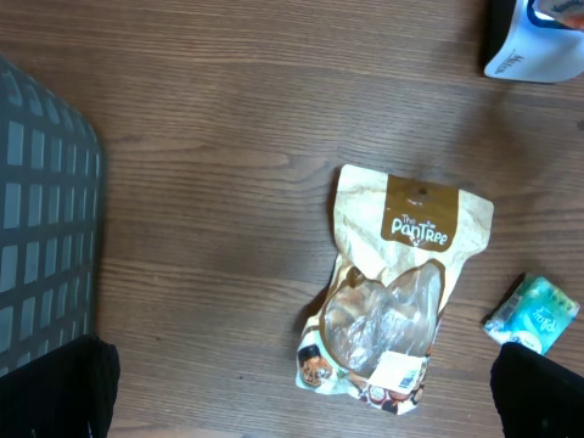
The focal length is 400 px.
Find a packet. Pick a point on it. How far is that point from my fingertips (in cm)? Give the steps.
Where the fingertips would meet: pixel (296, 359), depth ≈ 9.5 cm
Packet: pixel (410, 224), depth ≈ 35.3 cm
Forward = object depth - fingertip depth = 35.3 - 9.5 = 25.8 cm
Right of the fingertips ≈ 9.9 cm
Down from the fingertips ≈ -3.0 cm
Straight-line distance = √(forward² + right² + down²) = √(25.8² + 9.9² + (-3.0)²) = 27.8 cm
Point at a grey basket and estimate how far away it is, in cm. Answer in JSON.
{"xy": [7, 158], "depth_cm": 22.4}
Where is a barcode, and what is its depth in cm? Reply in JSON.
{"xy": [408, 381], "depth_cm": 37.3}
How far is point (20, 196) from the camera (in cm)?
24.0
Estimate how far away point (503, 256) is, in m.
0.400
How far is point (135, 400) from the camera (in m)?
0.397
